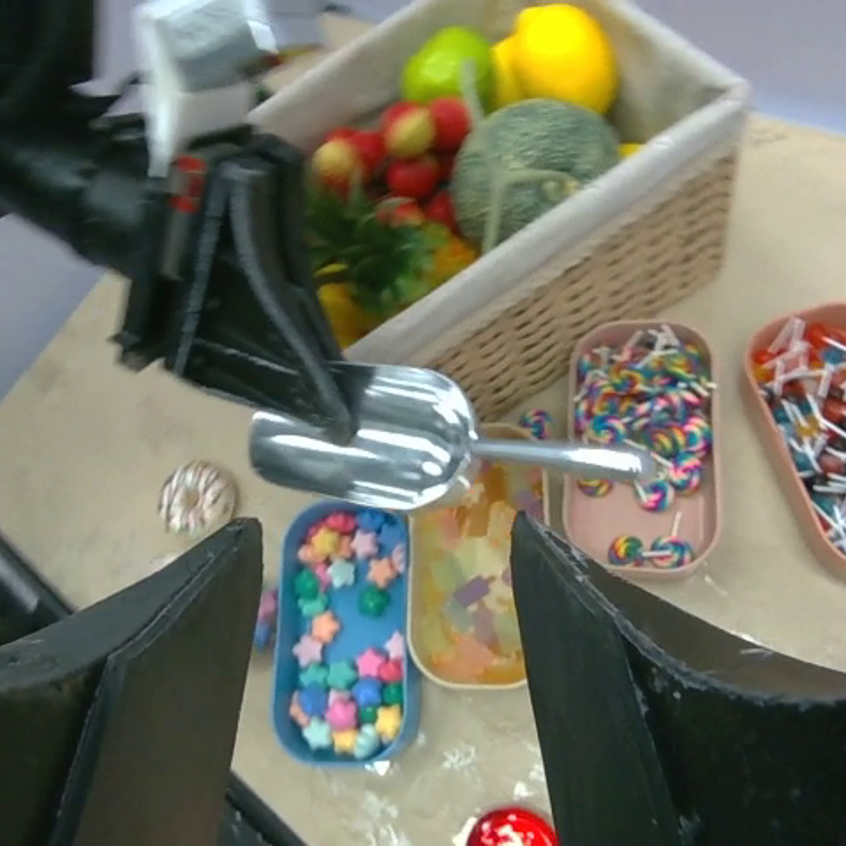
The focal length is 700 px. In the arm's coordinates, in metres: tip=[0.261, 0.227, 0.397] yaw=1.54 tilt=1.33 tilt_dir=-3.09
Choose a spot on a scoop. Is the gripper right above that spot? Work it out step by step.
Scoop: pixel (413, 453)
Spot straight below the gripper: (544, 683)
Offset right in the picture: about -0.023 m
Offset up in the picture: about 0.066 m
Picture right, in the arm's axes = (cos(yaw), sin(yaw)) = (cos(1.54), sin(1.54)) = (0.031, 1.000)
Picture up, in the arm's axes = (-sin(yaw), cos(yaw)) = (-1.000, 0.031)
Move = offset right * picture right + offset up * picture up = -0.023 * (0.031, 1.000) + 0.066 * (-1.000, 0.031) = (-0.067, -0.021) m
Goal = tip + move = (0.261, 0.227) + (-0.067, -0.021) = (0.194, 0.206) m
Distance to move = sqrt((-0.067)^2 + (-0.021)^2) = 0.070 m
Lined up (within 0.02 m)? 0.070 >= 0.02, so no
